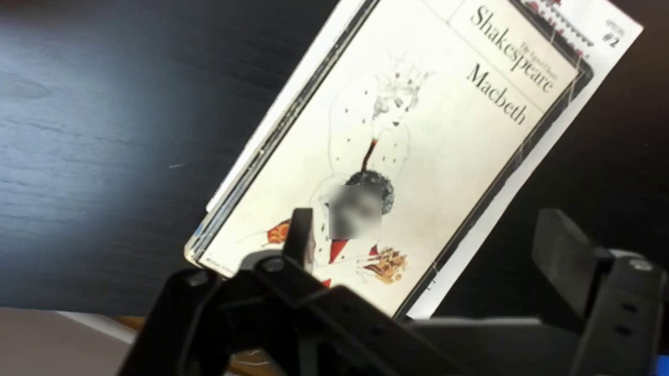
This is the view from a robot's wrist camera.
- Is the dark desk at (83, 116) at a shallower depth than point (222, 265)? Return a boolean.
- True
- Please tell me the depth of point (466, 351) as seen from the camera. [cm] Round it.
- 9cm
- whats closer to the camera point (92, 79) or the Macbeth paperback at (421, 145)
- Point (92, 79)
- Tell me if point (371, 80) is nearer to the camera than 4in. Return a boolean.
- False
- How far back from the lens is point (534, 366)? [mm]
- 83mm
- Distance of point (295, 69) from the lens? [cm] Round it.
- 20cm
